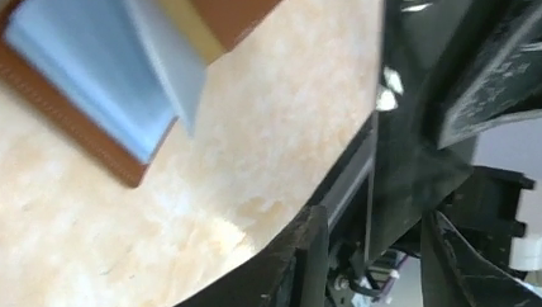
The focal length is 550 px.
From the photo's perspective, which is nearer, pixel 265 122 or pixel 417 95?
pixel 417 95

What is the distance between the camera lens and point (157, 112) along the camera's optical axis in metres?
0.306

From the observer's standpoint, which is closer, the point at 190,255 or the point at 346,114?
the point at 190,255

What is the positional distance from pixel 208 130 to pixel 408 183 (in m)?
0.219

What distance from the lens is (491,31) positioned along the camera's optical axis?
138 millimetres

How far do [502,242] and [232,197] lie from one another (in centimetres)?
21.9

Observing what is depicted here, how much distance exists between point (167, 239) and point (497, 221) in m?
0.258

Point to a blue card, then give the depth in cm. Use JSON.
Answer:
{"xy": [96, 27], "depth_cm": 27.2}

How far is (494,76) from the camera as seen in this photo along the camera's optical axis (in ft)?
0.473

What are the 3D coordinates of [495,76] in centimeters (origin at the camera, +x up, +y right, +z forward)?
(2.1, 6.2, 14.4)

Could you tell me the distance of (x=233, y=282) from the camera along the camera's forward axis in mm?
93

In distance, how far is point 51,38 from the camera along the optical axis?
25.4cm

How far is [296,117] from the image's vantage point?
0.431 metres

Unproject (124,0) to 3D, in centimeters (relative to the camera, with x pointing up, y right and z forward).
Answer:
(7.4, -6.9, 28.2)

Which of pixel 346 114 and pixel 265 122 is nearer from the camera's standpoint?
pixel 265 122

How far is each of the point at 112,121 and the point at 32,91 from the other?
40 millimetres

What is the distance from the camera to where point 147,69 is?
29.8cm

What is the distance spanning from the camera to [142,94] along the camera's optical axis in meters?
0.298

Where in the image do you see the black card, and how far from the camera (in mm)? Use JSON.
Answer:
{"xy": [419, 116], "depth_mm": 139}
